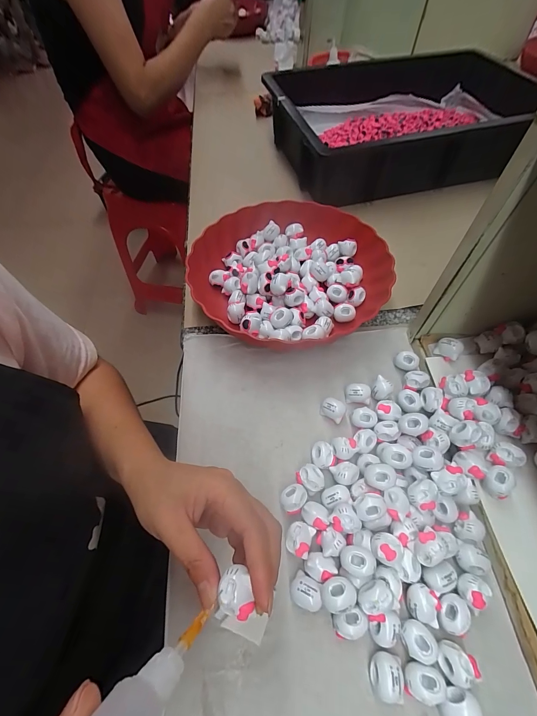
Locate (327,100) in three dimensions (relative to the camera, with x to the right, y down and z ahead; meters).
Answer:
(0.115, -0.496, 0.639)

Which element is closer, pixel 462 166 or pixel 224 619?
pixel 224 619

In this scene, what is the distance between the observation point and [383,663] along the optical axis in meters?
0.197

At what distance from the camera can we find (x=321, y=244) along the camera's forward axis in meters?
0.440

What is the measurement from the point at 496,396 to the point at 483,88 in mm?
743

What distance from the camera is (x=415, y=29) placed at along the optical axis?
30.82 inches

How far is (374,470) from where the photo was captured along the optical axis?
0.254 m

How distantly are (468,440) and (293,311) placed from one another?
0.219 meters

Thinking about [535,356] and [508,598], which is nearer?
[508,598]

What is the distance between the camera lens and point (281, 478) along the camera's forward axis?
0.283 meters

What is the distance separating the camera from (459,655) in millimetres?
195

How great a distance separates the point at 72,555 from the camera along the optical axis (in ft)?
0.684

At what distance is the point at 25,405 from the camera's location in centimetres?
19.9

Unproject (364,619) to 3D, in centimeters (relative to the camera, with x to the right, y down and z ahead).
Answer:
(7.0, 19.3, 20.8)

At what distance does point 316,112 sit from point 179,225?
548 mm

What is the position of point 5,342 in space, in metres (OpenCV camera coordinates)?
(-0.181, -0.009, 0.209)

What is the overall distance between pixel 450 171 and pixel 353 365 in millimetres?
385

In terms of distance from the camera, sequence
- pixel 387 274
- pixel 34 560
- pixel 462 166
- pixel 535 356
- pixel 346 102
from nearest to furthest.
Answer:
pixel 34 560 < pixel 535 356 < pixel 387 274 < pixel 462 166 < pixel 346 102

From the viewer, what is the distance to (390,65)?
25.82 inches

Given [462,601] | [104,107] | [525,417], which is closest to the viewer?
[462,601]

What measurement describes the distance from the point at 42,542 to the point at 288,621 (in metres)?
0.190

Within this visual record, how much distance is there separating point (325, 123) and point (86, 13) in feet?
1.643

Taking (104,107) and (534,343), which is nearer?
(534,343)
